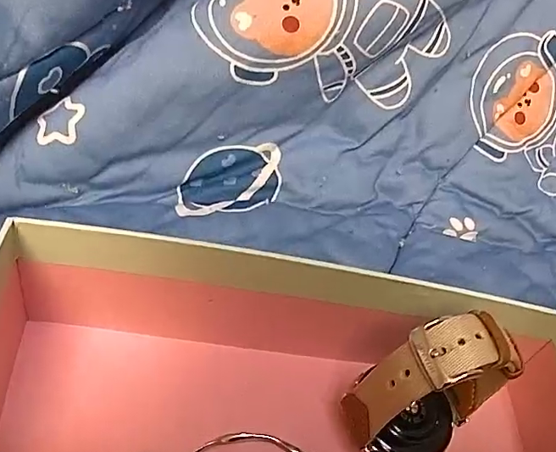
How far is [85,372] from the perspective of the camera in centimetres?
15.5

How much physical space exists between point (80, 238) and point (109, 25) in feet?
0.338

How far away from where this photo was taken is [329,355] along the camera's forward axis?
183 mm

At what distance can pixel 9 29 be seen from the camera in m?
0.156

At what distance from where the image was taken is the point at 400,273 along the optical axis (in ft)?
0.752

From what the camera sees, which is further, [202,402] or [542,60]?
[542,60]

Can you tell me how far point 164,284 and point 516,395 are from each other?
149 mm

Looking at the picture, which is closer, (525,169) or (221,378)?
(221,378)

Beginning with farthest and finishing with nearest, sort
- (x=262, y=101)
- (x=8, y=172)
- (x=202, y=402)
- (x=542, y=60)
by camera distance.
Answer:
(x=542, y=60), (x=262, y=101), (x=8, y=172), (x=202, y=402)

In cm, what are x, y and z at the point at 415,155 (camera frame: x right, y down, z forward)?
(6.9, -3.7, 25.6)

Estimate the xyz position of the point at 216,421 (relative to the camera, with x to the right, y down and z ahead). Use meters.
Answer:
(-0.020, 0.061, 0.156)

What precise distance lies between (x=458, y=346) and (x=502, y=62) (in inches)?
7.06

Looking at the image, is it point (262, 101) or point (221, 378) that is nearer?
point (221, 378)

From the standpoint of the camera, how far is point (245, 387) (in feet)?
0.548

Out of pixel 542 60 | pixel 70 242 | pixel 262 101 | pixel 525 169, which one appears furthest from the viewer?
pixel 525 169

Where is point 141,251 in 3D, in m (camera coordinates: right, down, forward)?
(-0.038, 0.007, 0.143)

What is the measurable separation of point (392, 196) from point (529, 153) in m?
0.092

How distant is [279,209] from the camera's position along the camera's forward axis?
232 millimetres

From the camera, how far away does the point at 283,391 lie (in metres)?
0.170

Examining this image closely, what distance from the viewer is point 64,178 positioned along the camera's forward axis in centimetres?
19.9

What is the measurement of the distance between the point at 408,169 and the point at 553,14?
126 millimetres

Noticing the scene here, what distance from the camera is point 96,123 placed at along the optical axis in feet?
0.641

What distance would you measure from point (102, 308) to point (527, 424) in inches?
6.63
